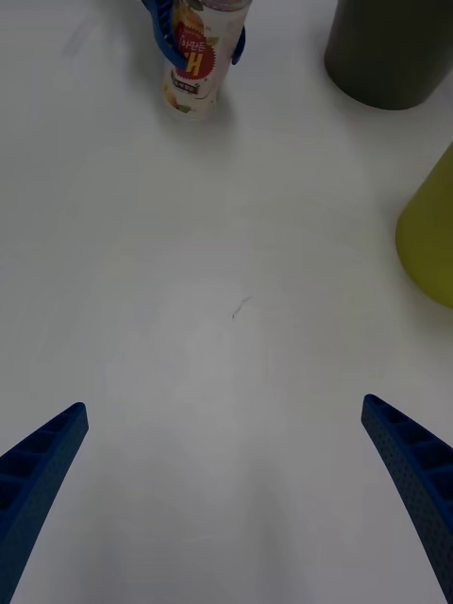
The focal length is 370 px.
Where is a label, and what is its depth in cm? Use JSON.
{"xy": [208, 44], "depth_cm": 35.1}
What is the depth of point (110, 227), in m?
0.36
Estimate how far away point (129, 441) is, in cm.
28.9
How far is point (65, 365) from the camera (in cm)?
30.4
